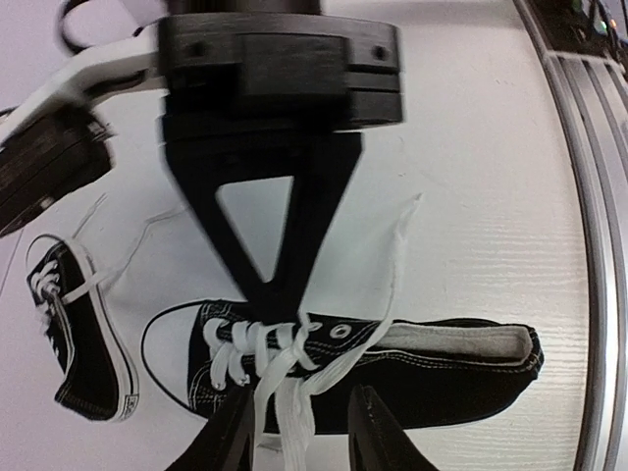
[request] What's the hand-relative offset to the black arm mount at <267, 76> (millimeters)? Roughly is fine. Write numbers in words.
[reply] left: nine millimetres; up: eighty-eight millimetres; forward: twenty millimetres
